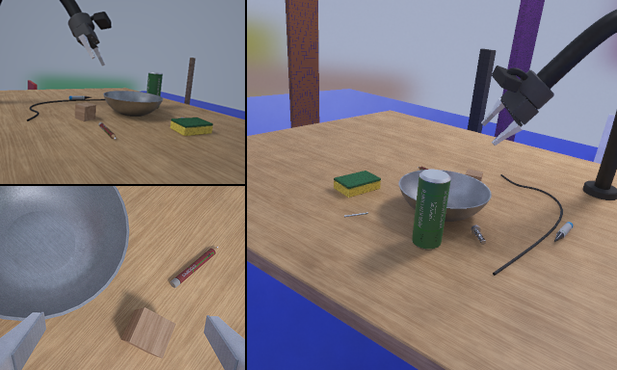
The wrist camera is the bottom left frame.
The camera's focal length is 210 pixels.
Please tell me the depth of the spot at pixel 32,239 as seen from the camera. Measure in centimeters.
26.1
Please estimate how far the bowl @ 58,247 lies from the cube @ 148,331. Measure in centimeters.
14.8
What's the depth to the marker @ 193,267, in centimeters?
29.6
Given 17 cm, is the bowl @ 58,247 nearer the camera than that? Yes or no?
No
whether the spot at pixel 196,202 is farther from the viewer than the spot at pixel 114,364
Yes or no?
Yes
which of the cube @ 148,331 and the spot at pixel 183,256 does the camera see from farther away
spot at pixel 183,256
